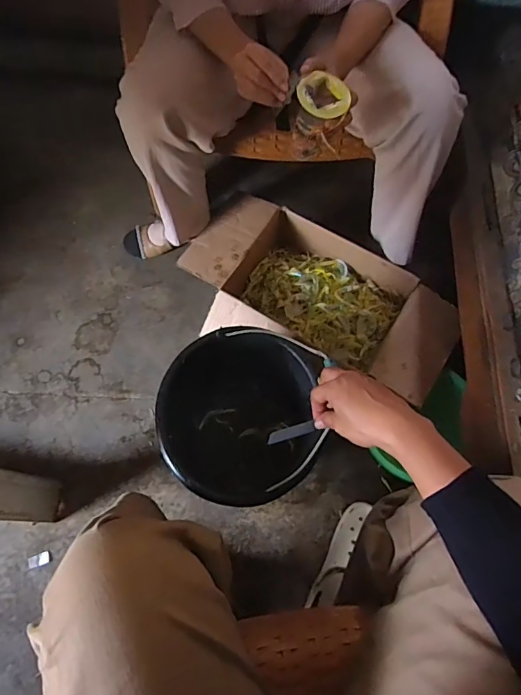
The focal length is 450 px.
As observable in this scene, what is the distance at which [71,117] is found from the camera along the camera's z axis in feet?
3.25

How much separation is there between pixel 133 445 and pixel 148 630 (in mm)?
557

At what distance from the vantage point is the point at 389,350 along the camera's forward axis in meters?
0.82

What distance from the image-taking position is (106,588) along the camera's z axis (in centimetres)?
38.2

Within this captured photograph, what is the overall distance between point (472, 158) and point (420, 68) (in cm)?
19.0

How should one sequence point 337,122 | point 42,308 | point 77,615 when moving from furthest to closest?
point 42,308 > point 337,122 > point 77,615

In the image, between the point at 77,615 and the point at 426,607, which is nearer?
the point at 77,615

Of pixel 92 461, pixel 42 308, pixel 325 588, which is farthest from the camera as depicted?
pixel 42 308

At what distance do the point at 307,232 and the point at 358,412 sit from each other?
63.3cm

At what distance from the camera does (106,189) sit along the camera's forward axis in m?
1.06

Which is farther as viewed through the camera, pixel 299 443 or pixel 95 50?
pixel 95 50

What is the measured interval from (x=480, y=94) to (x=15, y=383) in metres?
1.06

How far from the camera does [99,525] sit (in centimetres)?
43.0

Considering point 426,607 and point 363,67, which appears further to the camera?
point 363,67

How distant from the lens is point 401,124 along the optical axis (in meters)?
0.69

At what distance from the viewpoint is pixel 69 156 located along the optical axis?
1028 millimetres

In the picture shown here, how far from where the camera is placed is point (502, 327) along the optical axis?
0.68 m

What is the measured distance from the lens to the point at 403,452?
0.42m

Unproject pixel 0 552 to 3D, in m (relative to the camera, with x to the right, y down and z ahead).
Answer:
(-0.484, 0.382, 0.838)

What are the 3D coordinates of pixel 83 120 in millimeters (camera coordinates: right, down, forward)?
(-391, -501, 997)

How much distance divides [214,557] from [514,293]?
56.8 cm

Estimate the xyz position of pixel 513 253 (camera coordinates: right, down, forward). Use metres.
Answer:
(0.391, -0.145, 0.696)

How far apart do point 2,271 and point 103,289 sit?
0.815ft
